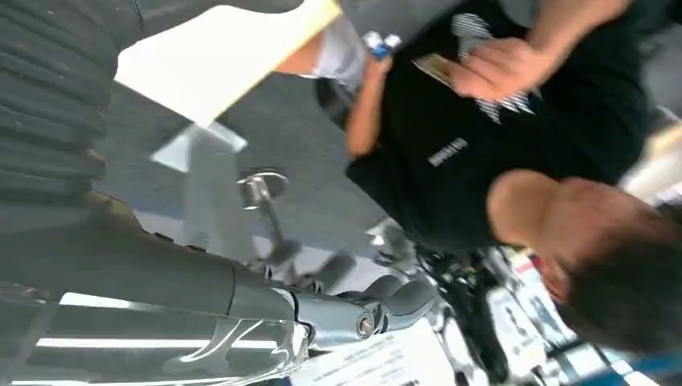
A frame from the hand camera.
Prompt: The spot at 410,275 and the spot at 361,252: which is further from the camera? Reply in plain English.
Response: Between the spot at 410,275 and the spot at 361,252, the more distant from the lens is the spot at 361,252.

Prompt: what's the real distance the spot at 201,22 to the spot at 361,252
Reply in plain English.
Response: From the spot at 201,22 to the spot at 361,252 it is 3.903m.

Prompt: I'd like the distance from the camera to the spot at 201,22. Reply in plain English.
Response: Relative to the camera, the spot at 201,22 sits at a depth of 0.380m.

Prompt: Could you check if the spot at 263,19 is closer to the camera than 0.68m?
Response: yes

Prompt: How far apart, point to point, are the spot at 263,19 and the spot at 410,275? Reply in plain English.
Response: The actual distance between the spot at 263,19 and the spot at 410,275 is close to 1.499m.

